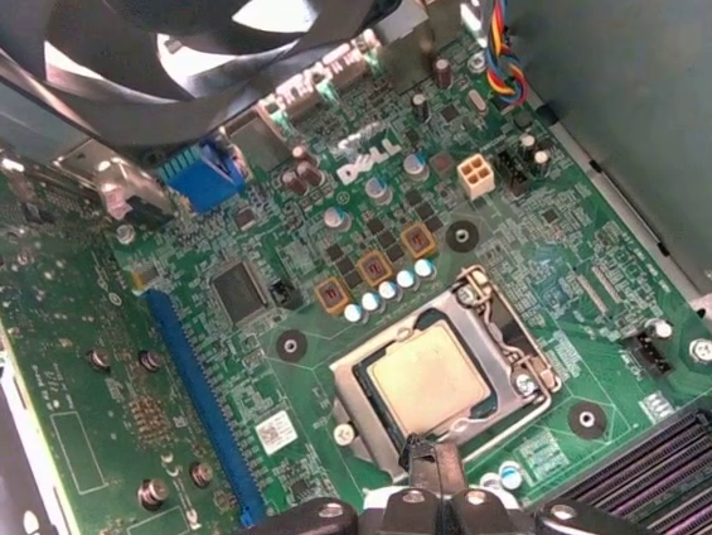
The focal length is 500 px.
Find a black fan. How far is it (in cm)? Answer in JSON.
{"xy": [102, 10], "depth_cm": 11.5}
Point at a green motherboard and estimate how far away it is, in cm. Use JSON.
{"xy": [556, 250], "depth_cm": 18.2}
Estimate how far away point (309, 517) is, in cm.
8.8
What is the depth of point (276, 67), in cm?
15.4
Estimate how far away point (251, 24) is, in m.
0.139
